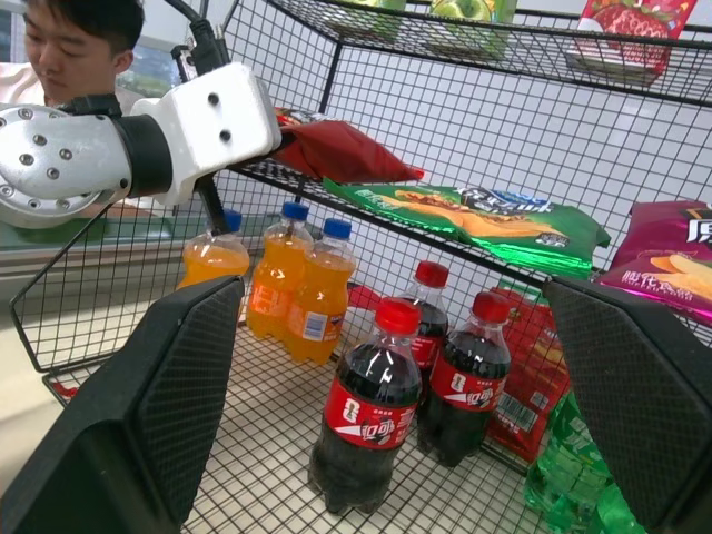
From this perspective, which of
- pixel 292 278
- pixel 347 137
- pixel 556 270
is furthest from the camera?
pixel 292 278

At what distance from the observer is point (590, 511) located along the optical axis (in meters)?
0.337

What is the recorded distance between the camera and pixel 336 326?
0.481 metres

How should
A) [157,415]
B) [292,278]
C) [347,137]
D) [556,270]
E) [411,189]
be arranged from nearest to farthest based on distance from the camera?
[157,415]
[556,270]
[347,137]
[411,189]
[292,278]

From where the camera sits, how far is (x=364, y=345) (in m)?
0.308

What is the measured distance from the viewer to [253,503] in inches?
11.94

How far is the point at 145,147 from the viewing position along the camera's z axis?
219 millimetres

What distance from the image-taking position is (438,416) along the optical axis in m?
0.382

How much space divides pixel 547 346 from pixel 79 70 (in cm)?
78.9

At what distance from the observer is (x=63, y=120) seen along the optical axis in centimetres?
19.9

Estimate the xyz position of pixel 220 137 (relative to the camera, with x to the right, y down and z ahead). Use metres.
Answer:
(-0.063, -0.062, 0.207)

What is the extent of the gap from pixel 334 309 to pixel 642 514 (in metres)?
0.406

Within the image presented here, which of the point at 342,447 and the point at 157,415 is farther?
the point at 342,447

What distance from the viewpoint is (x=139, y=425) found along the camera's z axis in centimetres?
5.7

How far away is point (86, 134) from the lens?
8.02 inches

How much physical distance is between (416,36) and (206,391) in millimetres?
396

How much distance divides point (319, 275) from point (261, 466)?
19.2 centimetres

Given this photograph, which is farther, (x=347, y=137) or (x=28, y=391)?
(x=28, y=391)

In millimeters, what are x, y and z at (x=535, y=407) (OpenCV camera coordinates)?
(183, 142, 437)

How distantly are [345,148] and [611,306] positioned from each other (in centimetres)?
19.9

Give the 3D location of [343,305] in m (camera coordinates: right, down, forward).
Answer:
(-0.011, 0.043, 0.481)

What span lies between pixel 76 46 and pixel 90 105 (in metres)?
0.597

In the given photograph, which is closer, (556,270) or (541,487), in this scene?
(556,270)
